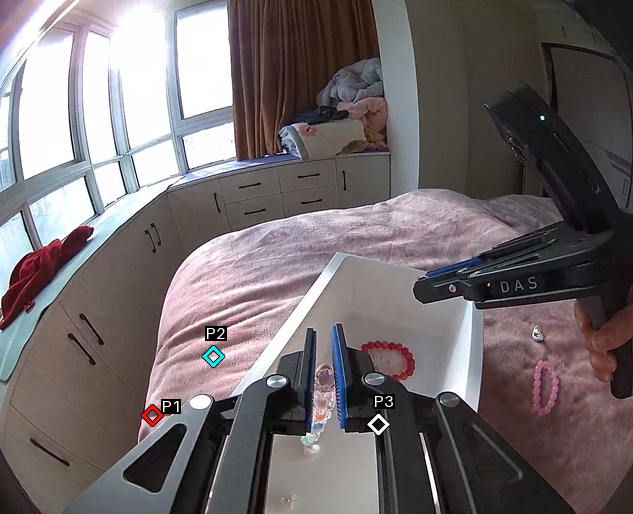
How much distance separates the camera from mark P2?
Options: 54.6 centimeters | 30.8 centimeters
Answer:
30.8 centimeters
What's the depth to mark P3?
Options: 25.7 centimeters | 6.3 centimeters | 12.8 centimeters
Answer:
6.3 centimeters
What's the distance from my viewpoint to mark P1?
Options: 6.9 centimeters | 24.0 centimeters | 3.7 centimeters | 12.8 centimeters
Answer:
24.0 centimeters
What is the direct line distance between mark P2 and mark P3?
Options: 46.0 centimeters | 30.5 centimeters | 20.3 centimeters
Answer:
30.5 centimeters
